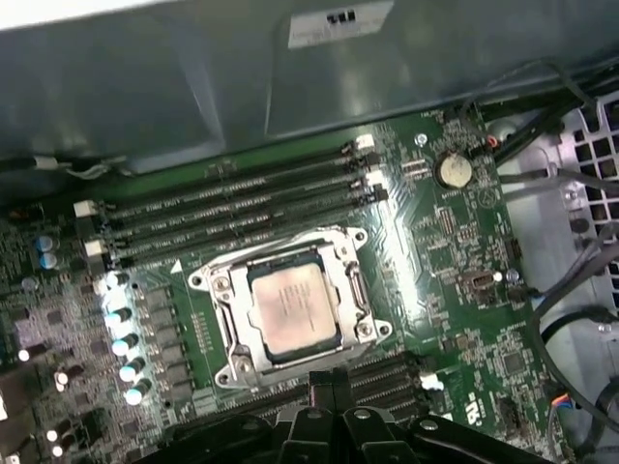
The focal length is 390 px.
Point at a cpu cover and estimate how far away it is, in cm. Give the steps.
Position in the image: (353, 286)
Endpoints: (218, 328), (365, 286)
Size in the image = sqrt((365 - 218)^2 + (328 - 286)^2) = 153 px
True size: about 8.4 cm
Depth = focal length * true size / size in the image = 390 * 8.4 / 153 = 21.4 cm
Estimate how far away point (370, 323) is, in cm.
21.7
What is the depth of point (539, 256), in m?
0.25
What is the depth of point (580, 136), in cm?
24.4
